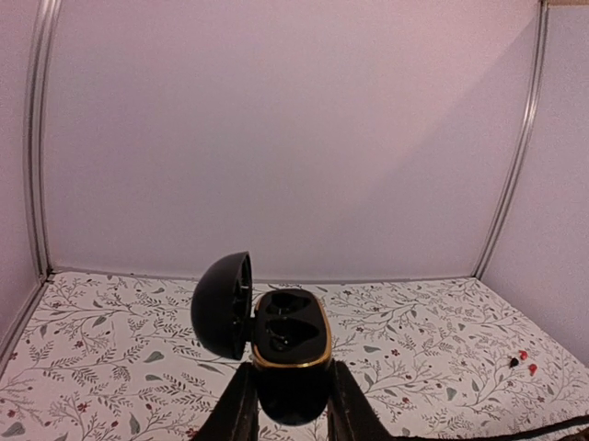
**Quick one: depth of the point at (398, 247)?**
Roughly 0.751 metres.

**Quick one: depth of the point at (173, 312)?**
Roughly 0.486 metres.

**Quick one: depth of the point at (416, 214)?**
Roughly 0.731 metres.

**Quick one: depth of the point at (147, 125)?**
Roughly 0.493 metres.

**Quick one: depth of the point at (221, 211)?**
Roughly 0.589 metres.

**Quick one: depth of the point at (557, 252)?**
Roughly 0.643 metres.

